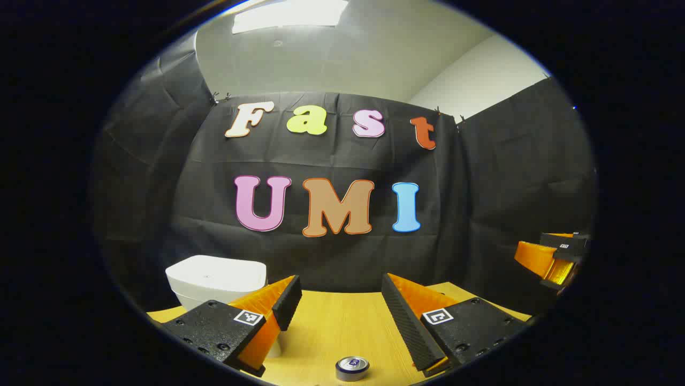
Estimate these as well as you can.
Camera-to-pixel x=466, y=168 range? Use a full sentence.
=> From the look of it, pixel x=466, y=168 is 76.5 cm from the camera.
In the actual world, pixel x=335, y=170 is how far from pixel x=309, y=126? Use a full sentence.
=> The direct distance between pixel x=335, y=170 and pixel x=309, y=126 works out to 32.0 cm.
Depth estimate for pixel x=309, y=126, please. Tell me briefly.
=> The z-distance from the camera to pixel x=309, y=126 is 83.3 cm.
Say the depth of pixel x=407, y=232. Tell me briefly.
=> Measured from the camera, pixel x=407, y=232 is 75.7 cm away.
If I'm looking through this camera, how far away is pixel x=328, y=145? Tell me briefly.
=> The distance from the camera to pixel x=328, y=145 is 82.4 cm.
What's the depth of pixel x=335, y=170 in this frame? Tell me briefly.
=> The distance between the lens and pixel x=335, y=170 is 79.6 cm.
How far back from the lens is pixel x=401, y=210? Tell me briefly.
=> Pixel x=401, y=210 has a depth from the camera of 76.9 cm.
